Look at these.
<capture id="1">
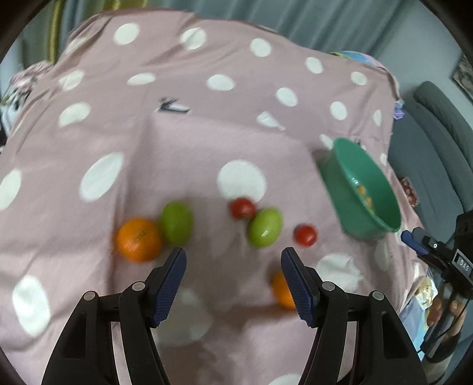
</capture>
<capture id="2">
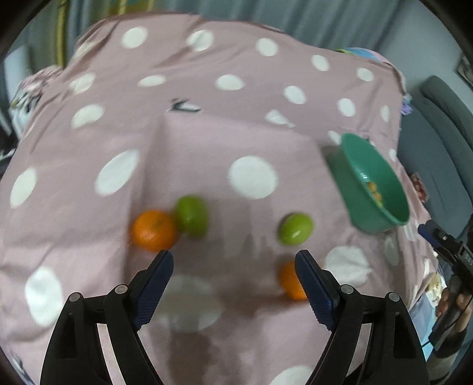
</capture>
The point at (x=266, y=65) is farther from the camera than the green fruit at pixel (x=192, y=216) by 270 mm.
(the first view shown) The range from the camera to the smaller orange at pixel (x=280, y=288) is 157 mm.
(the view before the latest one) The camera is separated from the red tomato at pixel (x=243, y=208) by 212 mm.
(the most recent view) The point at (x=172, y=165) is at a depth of 233 mm.
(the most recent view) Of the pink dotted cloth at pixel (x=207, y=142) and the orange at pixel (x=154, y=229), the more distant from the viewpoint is the pink dotted cloth.
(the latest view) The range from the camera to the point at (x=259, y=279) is 184 mm.
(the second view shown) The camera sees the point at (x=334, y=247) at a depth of 215 mm.
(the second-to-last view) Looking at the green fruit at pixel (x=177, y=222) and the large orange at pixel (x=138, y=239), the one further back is the green fruit.
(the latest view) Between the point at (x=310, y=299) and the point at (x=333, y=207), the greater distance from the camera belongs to the point at (x=333, y=207).
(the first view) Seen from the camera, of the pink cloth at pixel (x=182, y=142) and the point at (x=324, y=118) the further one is the point at (x=324, y=118).
